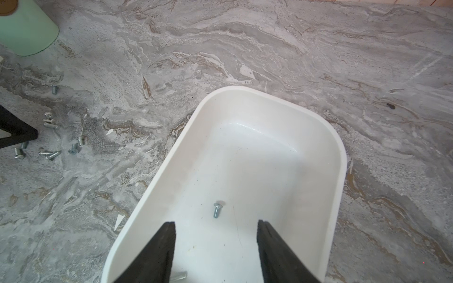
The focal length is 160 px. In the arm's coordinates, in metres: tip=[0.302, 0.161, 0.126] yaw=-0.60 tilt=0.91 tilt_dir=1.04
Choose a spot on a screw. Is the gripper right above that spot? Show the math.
Screw: at (217, 204)
Where the gripper would land: (226, 224)
Error right in the picture ≈ -0.010 m
Error up in the picture ≈ 0.022 m
Picture right, in the arm's axes = (cos(yaw), sin(yaw)) = (cos(-0.60), sin(-0.60)) = (0.825, -0.565)
Picture up, in the arm's axes = (-sin(yaw), cos(yaw)) = (0.565, 0.825)
Move = error right * picture right + error up * picture up = -0.010 * (0.825, -0.565) + 0.022 * (0.565, 0.825) = (0.004, 0.024) m
Target = tip + move = (0.302, 0.161) + (0.004, 0.024) = (0.306, 0.185) m
Distance to move = sqrt(0.004^2 + 0.024^2) = 0.024 m
Lined up (within 0.02 m)? 0.024 >= 0.02, so no
